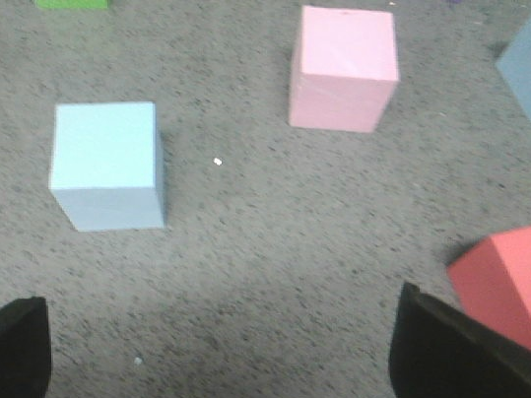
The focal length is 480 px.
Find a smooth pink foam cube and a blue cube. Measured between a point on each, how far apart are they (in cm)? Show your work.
Smooth pink foam cube: at (345, 71), depth ≈ 31.5 cm
Blue cube: at (106, 186), depth ≈ 27.8 cm
Offset across the image ≈ 16.5 cm
Depth offset = 31.5 - 27.8 = 3.7 cm
Straight-line distance = sqrt(offset across the image^2 + depth offset^2) = sqrt(16.5^2 + 3.7^2) = 16.9 cm
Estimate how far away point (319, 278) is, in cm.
31.8
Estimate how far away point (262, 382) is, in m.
0.290
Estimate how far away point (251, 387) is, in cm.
28.9
